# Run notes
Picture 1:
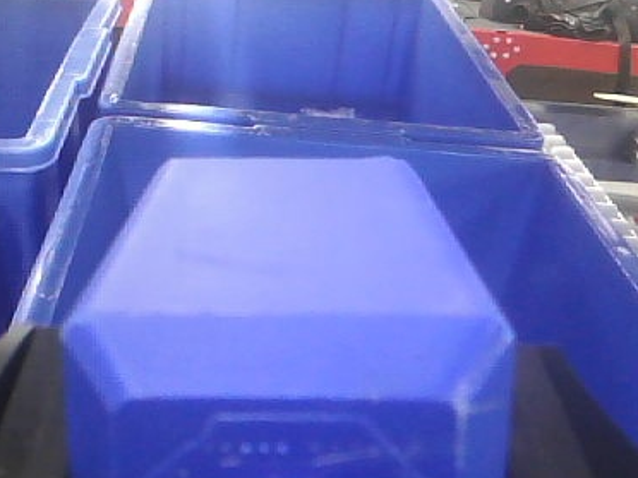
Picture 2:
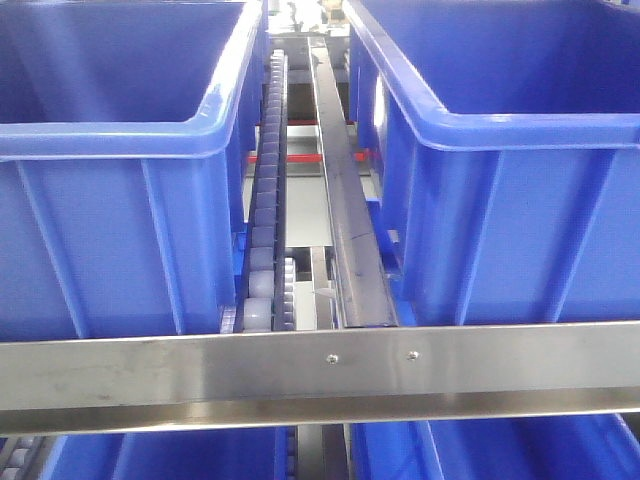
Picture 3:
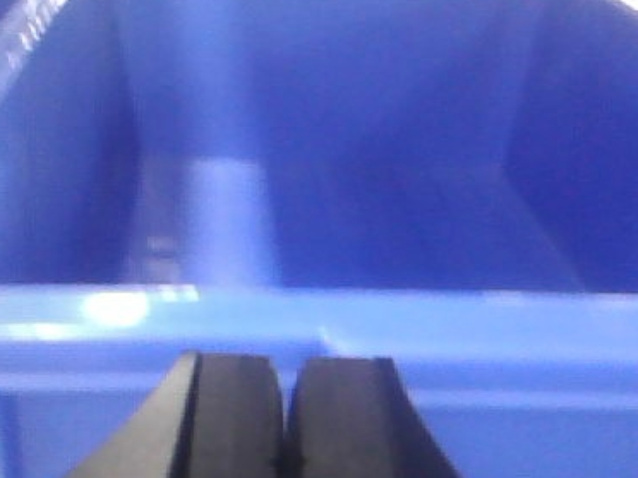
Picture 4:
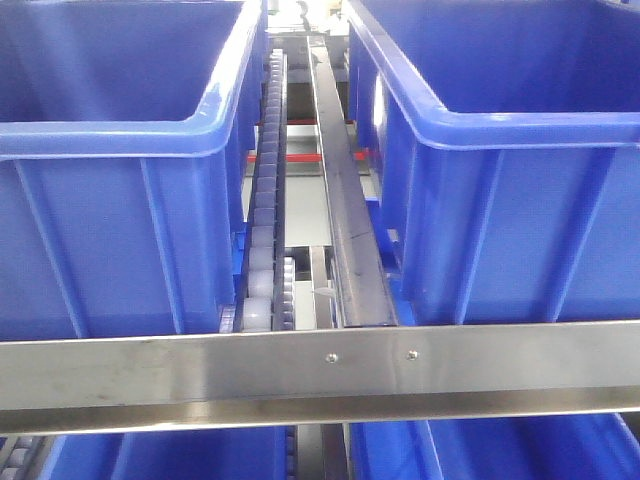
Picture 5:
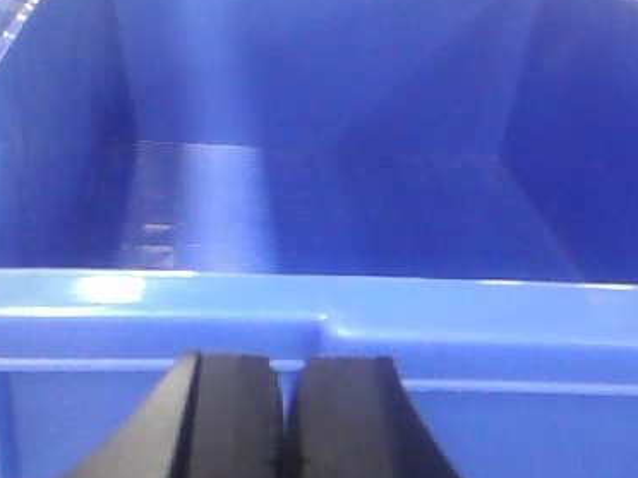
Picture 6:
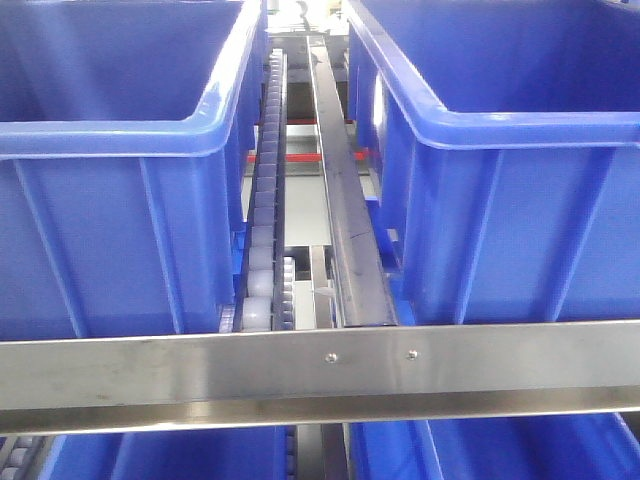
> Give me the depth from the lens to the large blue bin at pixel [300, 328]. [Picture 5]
about 0.186 m
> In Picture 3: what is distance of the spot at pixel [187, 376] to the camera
about 0.115 m
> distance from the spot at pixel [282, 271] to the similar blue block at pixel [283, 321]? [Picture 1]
about 0.010 m
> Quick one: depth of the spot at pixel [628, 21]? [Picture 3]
about 0.507 m
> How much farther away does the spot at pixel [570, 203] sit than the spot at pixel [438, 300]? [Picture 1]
about 0.519 m
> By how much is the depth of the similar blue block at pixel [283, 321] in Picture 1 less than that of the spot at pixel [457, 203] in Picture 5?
0.525 m
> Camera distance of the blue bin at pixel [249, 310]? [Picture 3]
about 0.192 m
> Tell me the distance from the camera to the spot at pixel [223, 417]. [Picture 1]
about 0.073 m
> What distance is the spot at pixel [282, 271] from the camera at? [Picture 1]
about 0.089 m
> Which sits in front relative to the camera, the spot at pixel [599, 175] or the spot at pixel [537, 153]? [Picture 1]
the spot at pixel [537, 153]
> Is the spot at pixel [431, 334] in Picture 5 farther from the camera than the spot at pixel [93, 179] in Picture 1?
no
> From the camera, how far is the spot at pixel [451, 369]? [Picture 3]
about 0.189 m
